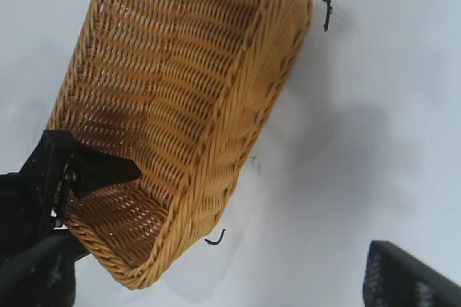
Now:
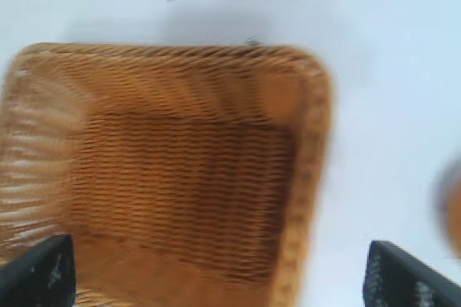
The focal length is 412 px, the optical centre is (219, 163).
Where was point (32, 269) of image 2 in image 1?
on the gripper
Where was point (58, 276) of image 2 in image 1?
on the gripper
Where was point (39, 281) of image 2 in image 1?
on the gripper
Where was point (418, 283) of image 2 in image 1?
on the gripper
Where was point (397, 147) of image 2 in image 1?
out of view
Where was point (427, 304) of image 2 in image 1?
on the gripper
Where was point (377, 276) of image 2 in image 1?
on the gripper
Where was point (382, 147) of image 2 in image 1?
out of view
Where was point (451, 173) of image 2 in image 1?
out of view
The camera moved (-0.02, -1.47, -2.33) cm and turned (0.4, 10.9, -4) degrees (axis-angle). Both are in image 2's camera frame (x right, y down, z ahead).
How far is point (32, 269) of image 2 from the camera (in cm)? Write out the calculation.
In image 1: it moves with the camera, so can't triangulate
Depth ≈ 9.7 cm
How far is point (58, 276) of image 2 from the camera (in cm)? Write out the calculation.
In image 1: it moves with the camera, so can't triangulate
Depth ≈ 11.0 cm
